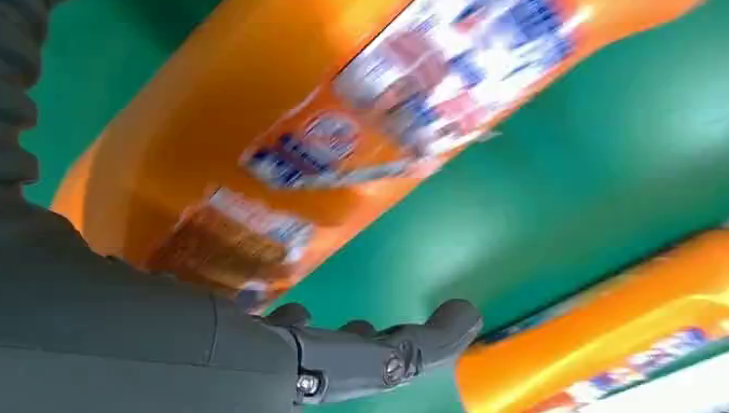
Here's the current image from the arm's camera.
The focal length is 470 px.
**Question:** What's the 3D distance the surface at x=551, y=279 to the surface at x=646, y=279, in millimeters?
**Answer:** The surface at x=551, y=279 and the surface at x=646, y=279 are 61 mm apart.

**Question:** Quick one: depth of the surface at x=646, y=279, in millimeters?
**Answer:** In camera coordinates, the surface at x=646, y=279 has a depth of 316 mm.

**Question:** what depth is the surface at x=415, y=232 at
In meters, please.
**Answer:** Seen from the camera, the surface at x=415, y=232 lies at a depth of 0.258 m.

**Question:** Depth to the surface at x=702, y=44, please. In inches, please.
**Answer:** The surface at x=702, y=44 sits 8.2 in from the camera.

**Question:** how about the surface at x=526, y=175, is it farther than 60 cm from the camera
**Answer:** No.

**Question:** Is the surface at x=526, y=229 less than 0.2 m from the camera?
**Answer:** No.

